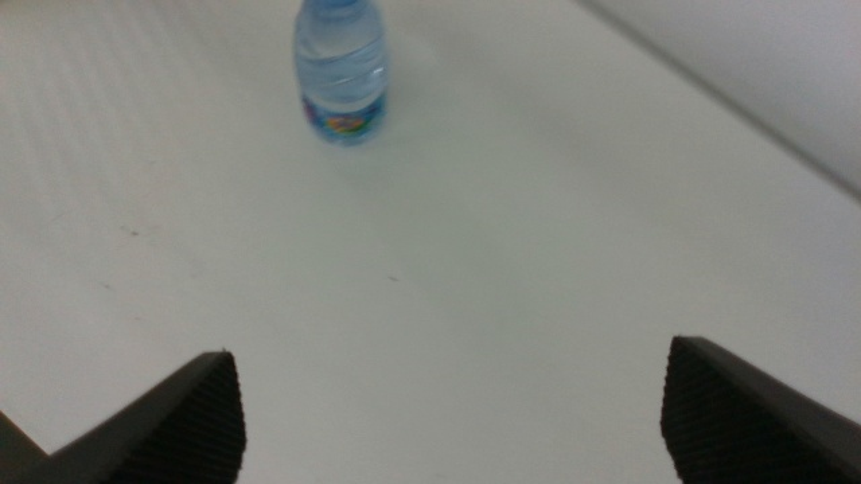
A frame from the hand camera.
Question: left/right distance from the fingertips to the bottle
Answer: 2.6 inches to the left.

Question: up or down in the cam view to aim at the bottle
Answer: Up.

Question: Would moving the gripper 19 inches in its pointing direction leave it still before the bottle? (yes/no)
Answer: No.

